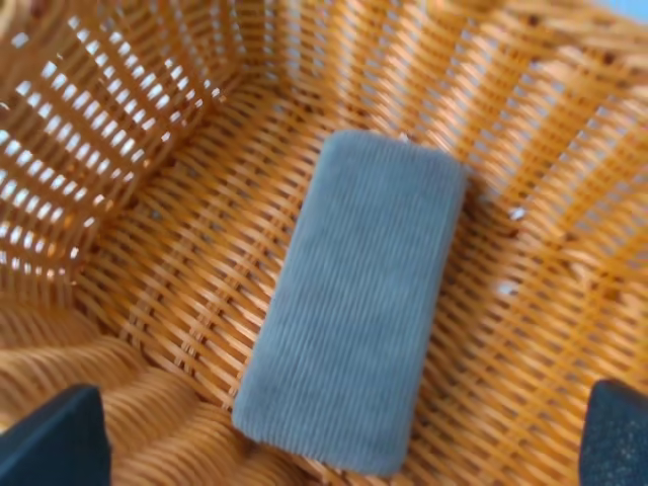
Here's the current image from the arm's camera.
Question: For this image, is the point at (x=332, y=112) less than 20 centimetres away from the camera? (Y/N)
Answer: N

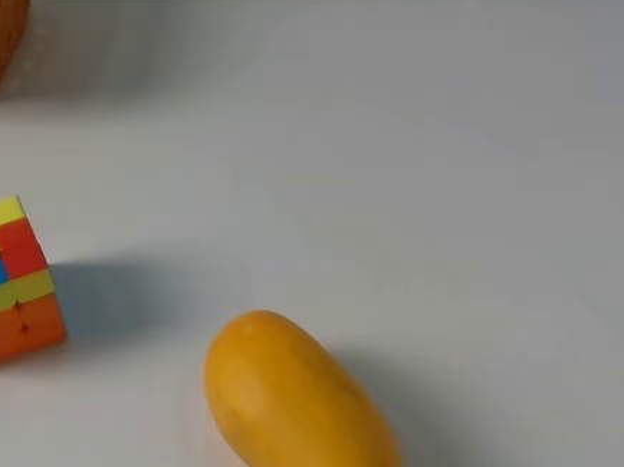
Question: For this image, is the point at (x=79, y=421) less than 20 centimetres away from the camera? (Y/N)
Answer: N

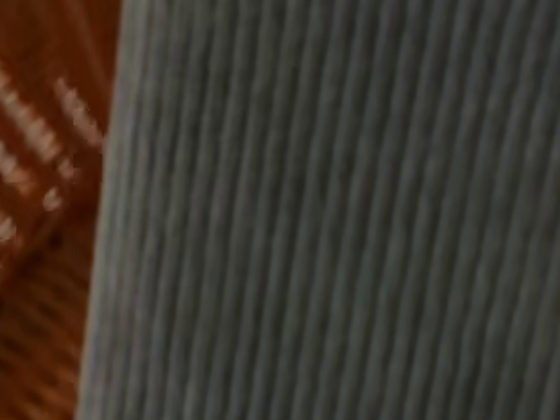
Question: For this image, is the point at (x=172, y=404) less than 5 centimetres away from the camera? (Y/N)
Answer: N

